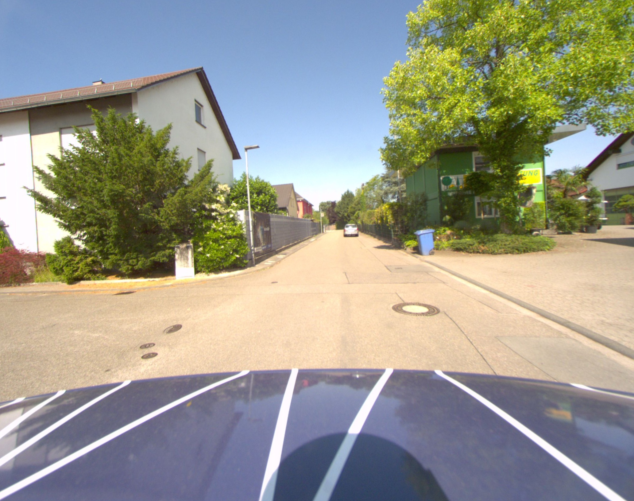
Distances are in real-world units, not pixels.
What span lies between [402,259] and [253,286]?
586cm

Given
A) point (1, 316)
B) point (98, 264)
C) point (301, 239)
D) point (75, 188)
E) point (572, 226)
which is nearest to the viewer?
point (1, 316)

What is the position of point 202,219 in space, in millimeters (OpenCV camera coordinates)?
(-4208, -1145, 9821)

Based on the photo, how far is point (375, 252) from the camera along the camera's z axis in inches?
544

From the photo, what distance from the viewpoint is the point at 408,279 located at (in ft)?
24.2

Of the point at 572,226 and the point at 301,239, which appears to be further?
the point at 301,239

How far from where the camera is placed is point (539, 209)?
1698cm

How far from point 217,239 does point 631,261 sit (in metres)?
12.1

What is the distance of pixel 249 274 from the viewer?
10.3m

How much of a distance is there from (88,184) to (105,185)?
1.26m

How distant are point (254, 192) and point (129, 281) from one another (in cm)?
1128

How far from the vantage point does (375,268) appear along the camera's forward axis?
917cm

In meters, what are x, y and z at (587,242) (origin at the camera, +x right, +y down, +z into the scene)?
(11.13, -0.39, 12.55)

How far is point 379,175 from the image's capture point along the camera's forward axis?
75839 millimetres

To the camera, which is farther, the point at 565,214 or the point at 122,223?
the point at 565,214

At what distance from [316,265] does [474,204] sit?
43.3ft

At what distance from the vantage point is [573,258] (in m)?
9.38

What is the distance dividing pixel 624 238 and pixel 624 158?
2497 centimetres

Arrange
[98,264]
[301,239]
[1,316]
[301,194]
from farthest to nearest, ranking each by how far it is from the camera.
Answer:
[301,194] > [301,239] > [98,264] > [1,316]

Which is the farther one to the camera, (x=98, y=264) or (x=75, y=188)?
(x=98, y=264)

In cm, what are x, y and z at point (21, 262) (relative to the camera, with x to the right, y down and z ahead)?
(-1134, 46, 987)

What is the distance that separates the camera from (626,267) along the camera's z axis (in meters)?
7.83

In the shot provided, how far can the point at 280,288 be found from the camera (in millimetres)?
7686
